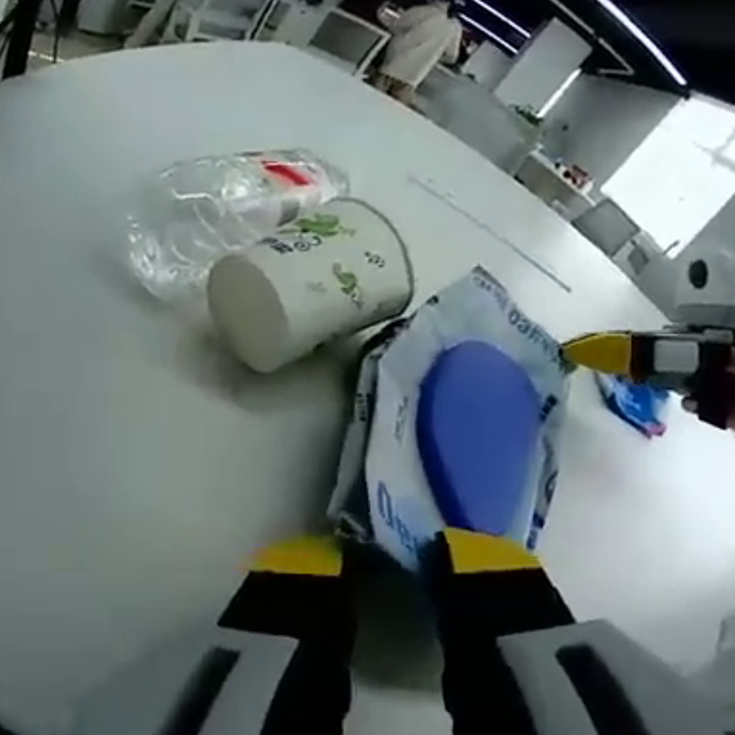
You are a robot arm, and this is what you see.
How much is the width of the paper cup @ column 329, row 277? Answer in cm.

5.3

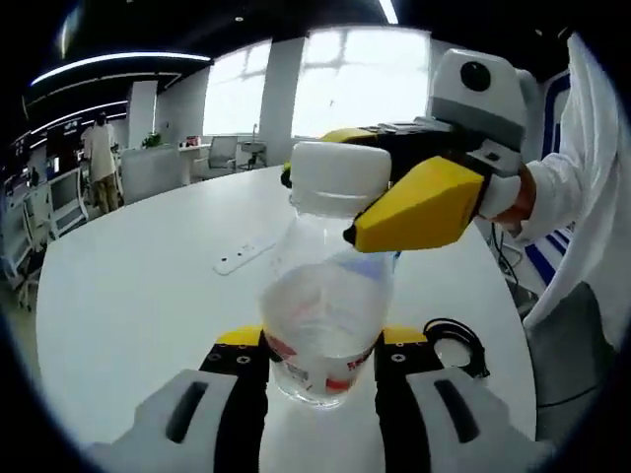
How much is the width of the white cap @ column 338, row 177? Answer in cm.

2.1

